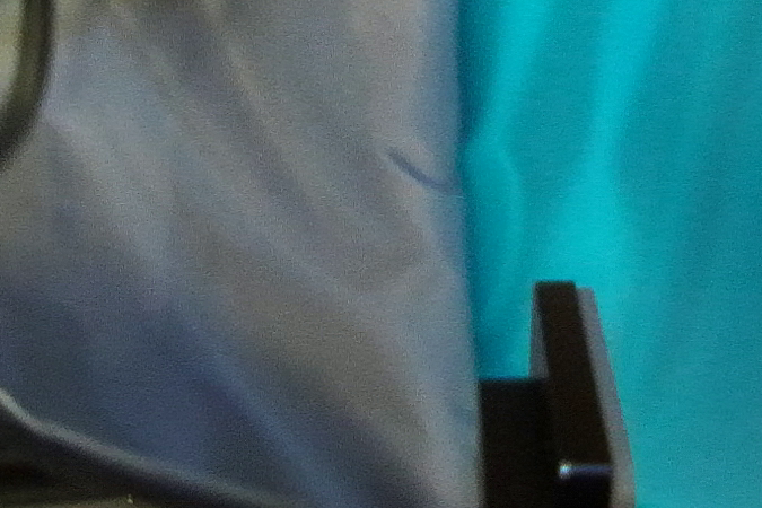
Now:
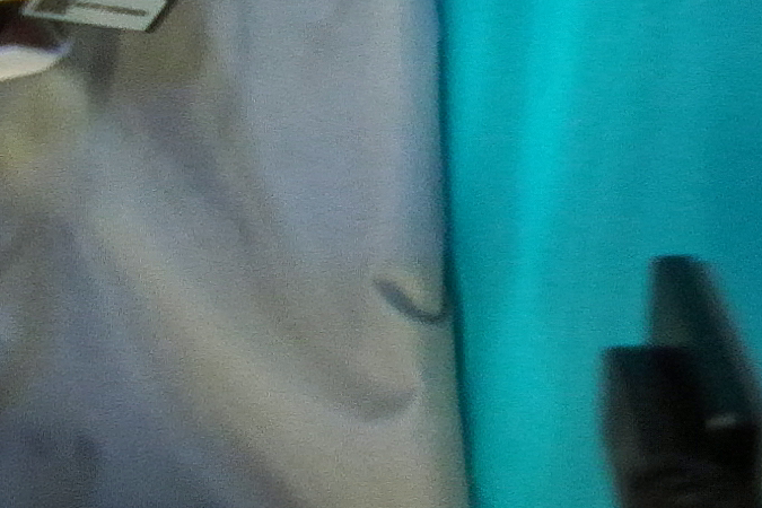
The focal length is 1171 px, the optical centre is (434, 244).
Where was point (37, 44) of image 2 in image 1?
out of view
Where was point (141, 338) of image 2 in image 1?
[125, 214]
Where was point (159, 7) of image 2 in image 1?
out of view
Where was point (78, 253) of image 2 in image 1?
[57, 141]
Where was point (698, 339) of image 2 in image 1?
on the gripper
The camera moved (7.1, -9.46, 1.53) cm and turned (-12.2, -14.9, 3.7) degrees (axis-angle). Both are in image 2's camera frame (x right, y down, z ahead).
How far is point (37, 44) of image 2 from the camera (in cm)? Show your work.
In image 1: out of view, so can't triangulate
Estimated depth ≈ 23.4 cm
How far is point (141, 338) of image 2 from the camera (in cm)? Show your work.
In image 1: (125, 214)
Lens distortion: small
Corrected for the turn = (125, 214) rotated by (12.2, 14.9, -3.7) degrees = (424, -26)
Shift in y = -26 - 338 = -364 px
Pixels from centre = -26 - 244 = -270 px
Depth = (focal length × move down - pixels from centre × move ahead) / shift = (1171 × (-9.46) - (-270) × 1.53) / (-364) = (-11077.66 - (-413.1)) / (-364) = -10664.56 / (-364) = 29.3 cm
